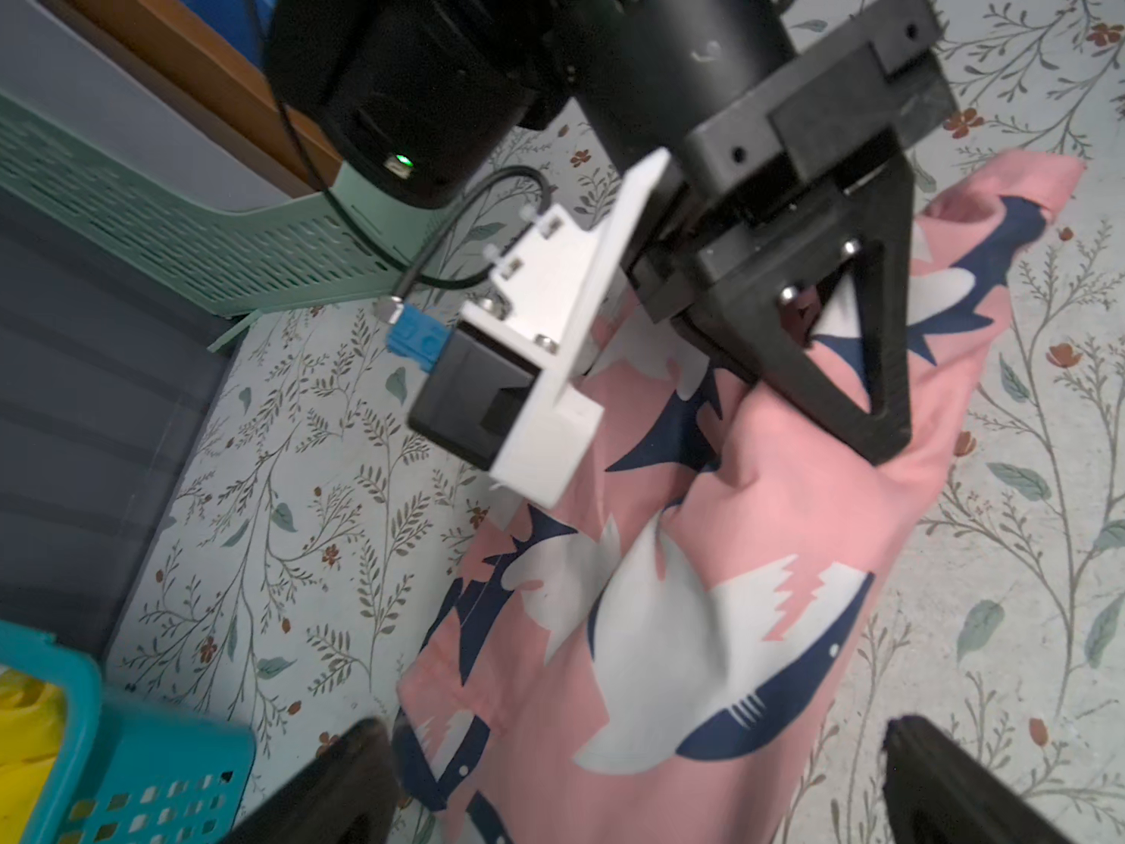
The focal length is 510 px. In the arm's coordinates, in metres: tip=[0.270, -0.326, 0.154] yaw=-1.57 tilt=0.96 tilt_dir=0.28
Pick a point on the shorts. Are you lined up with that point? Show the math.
Shorts: at (701, 629)
Spot straight below the gripper: (717, 727)
Gap right in the picture ≈ -0.002 m
Gap up in the picture ≈ 0.025 m
Picture right, in the arm's axes = (cos(yaw), sin(yaw)) = (cos(-1.57), sin(-1.57)) = (0.001, -1.000)
Picture up, in the arm's axes = (-sin(yaw), cos(yaw)) = (1.000, 0.001)
Move = gap right · picture right + gap up · picture up = -0.002 · (0.001, -1.000) + 0.025 · (1.000, 0.001) = (0.025, 0.002) m
Target = tip + move = (0.270, -0.326) + (0.025, 0.002) = (0.295, -0.324) m
Distance to move = √(0.025² + 0.002²) = 0.025 m
Lined up (within 0.02 m)? 0.025 ≥ 0.02, so no
